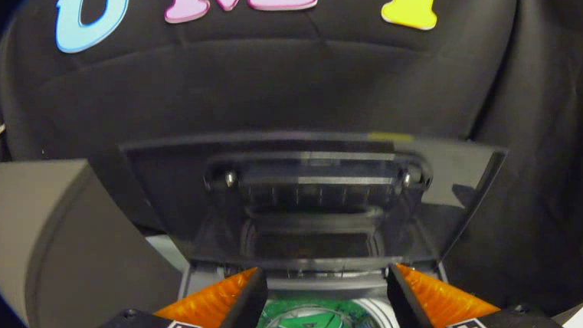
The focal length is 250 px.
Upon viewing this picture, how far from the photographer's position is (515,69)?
45.5 centimetres

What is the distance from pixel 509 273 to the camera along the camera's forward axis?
50.4 centimetres

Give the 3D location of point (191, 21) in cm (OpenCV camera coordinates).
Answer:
(-24.4, -37.3, 45.6)

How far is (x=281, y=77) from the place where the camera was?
22.40 inches

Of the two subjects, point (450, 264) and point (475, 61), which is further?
point (450, 264)

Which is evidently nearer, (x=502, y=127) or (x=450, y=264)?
(x=502, y=127)

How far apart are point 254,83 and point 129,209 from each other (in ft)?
2.43

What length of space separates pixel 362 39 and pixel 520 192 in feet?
2.18

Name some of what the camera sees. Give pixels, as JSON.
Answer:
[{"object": "raised lid", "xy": [308, 194]}]

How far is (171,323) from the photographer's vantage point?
70 millimetres

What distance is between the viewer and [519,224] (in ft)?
1.64

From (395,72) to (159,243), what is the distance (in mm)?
1322

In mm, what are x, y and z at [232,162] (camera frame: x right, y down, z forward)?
(-52, -2, 217)

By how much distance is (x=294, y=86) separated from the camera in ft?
1.92

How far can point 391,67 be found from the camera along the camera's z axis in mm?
555

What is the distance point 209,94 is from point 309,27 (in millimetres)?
299

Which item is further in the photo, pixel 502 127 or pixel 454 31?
pixel 502 127

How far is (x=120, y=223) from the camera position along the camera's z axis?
0.23 m
